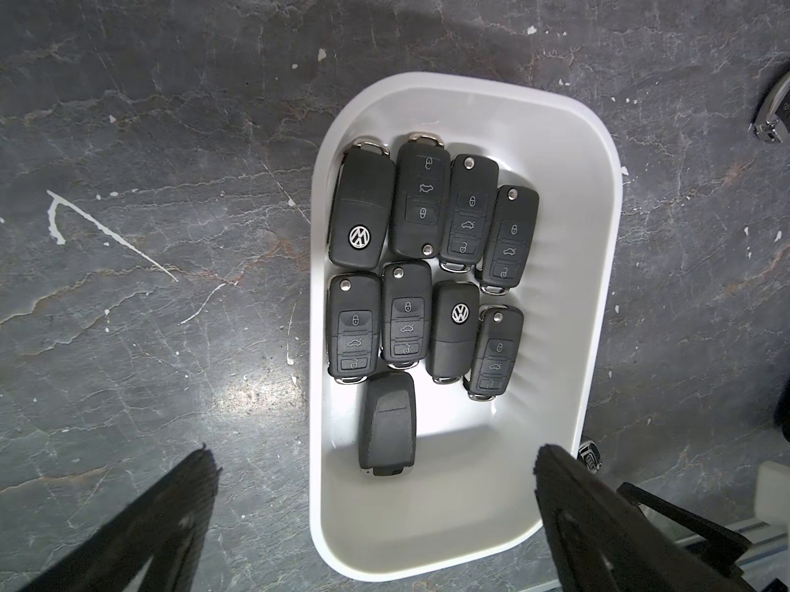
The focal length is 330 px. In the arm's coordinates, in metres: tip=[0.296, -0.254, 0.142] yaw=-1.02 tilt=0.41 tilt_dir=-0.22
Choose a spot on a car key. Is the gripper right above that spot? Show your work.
Car key: at (408, 276)
Where the gripper would land: (323, 339)
Gap right in the picture: about 0.051 m
Gap up in the picture: about 0.034 m
Picture right, in the arm's axes = (cos(yaw), sin(yaw)) = (cos(-1.02), sin(-1.02)) = (0.523, -0.852)
Picture up, in the arm's axes = (-sin(yaw), cos(yaw)) = (0.852, 0.523)
Move = gap right * picture right + gap up * picture up = 0.051 * (0.523, -0.852) + 0.034 * (0.852, 0.523) = (0.056, -0.026) m
Goal = tip + move = (0.296, -0.254) + (0.056, -0.026) = (0.352, -0.280) m
Length of the move = sqrt(0.056^2 + (-0.026)^2) = 0.062 m
Lined up (within 0.02 m)? 0.062 >= 0.02, so no
